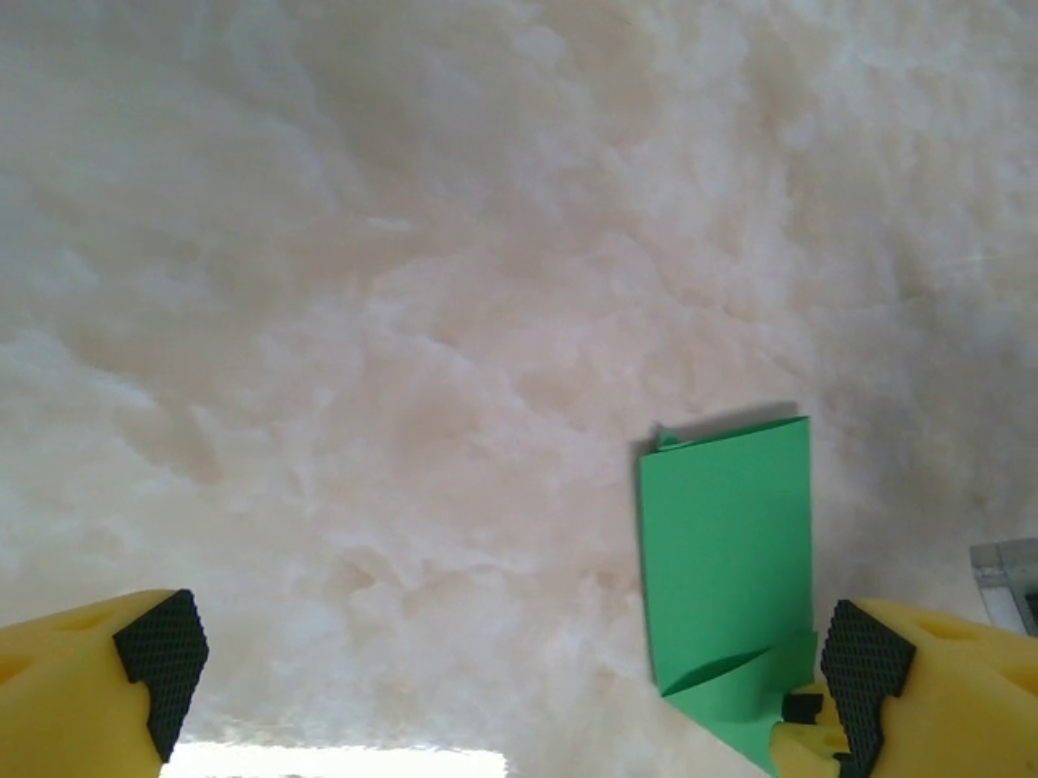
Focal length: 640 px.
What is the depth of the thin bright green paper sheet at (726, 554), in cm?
27.6
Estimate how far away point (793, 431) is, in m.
0.284
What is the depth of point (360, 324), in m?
0.192
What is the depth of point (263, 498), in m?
0.180
